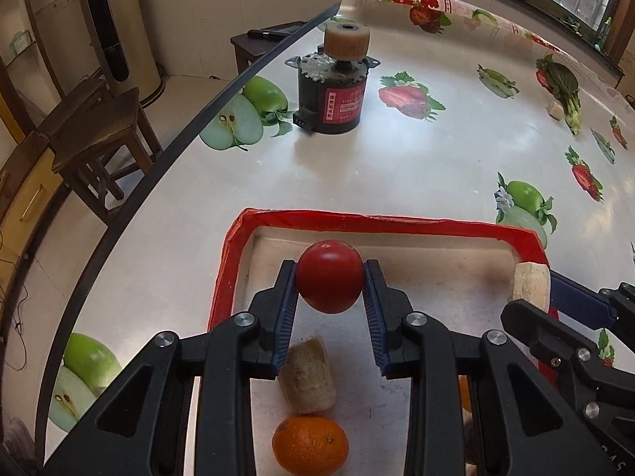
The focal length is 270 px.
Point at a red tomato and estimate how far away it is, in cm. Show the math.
Location: (329, 270)
Endpoints: (295, 276), (364, 276)
Size in pixels = 364 - 295 = 69 px
Real size: about 2.8 cm
Depth = focal length * real size / size in pixels = 270 * 2.8 / 69 = 11.0 cm
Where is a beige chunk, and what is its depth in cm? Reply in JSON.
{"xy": [307, 384], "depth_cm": 10.0}
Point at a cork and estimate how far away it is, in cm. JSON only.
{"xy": [346, 42], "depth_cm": 16.9}
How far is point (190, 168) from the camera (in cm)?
17.7
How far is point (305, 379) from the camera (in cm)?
10.1
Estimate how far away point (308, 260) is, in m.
0.107
